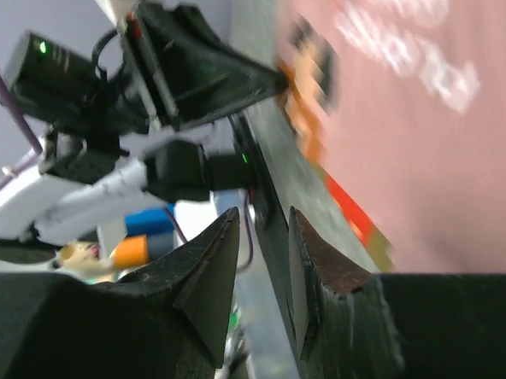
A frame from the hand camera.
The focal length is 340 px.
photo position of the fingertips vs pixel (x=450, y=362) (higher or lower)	higher
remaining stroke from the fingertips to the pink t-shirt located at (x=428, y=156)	0.7 cm
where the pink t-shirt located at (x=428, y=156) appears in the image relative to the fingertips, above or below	above
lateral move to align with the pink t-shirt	6.4 cm right
